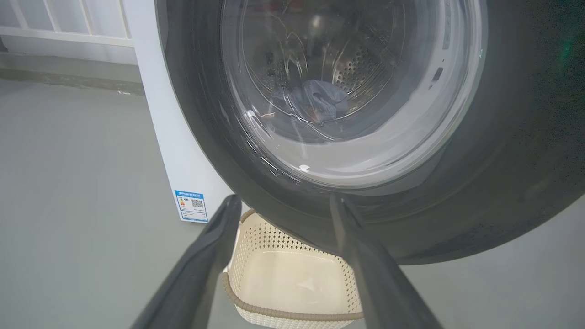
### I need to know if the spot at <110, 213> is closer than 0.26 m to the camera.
No.

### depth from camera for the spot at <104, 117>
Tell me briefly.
About 0.844 m from the camera.

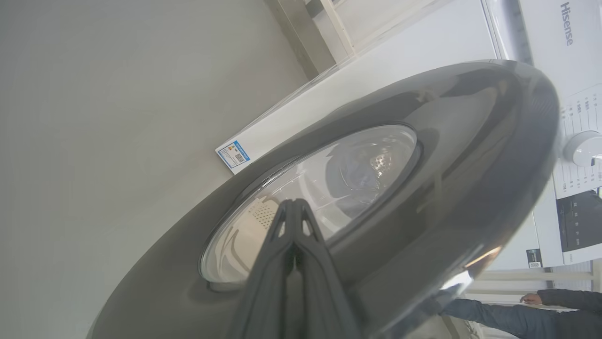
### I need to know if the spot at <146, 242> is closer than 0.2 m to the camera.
No.

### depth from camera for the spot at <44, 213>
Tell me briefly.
About 0.408 m from the camera.

